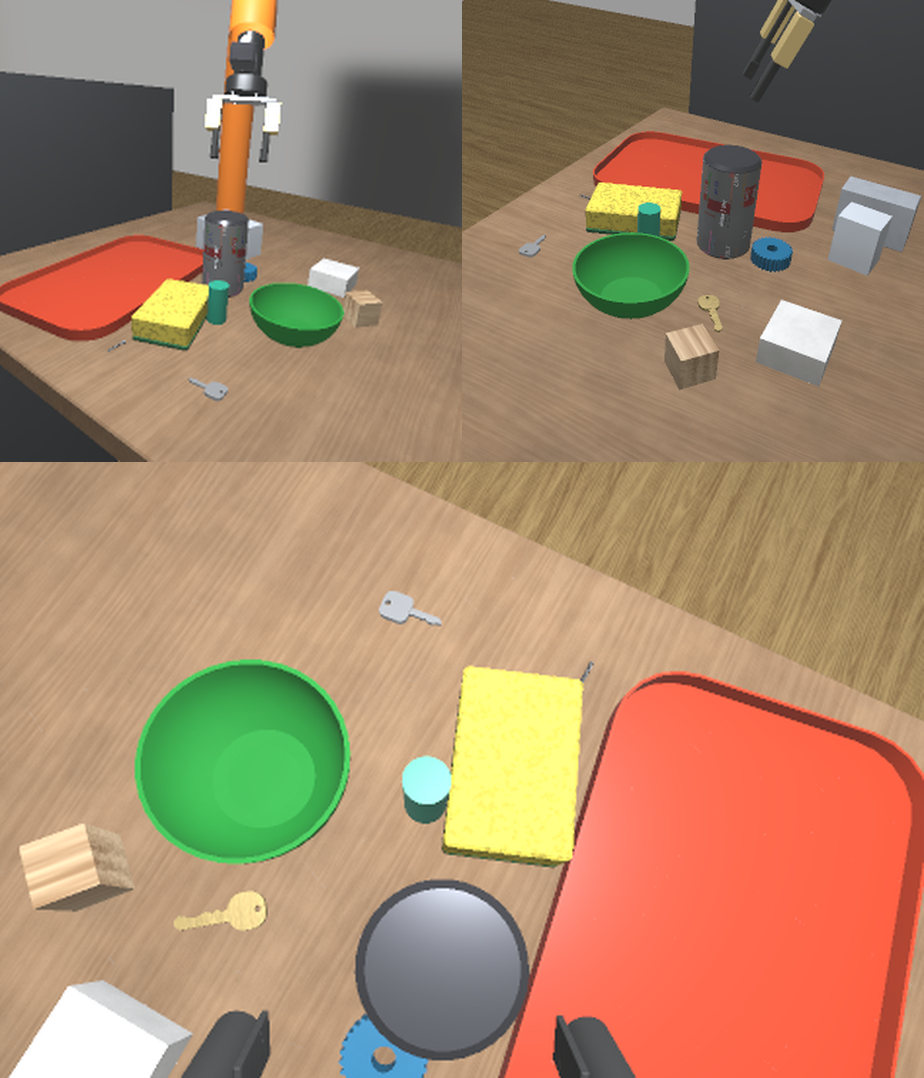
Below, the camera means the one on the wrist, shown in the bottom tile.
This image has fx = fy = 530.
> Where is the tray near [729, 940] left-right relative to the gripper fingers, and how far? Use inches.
right: 7.4 in
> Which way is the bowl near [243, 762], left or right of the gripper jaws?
left
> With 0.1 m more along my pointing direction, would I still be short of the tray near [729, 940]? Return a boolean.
true
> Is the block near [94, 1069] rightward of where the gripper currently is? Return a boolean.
false
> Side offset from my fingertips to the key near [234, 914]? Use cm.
left: 10.9 cm
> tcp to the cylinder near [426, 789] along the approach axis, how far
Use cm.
17.8 cm
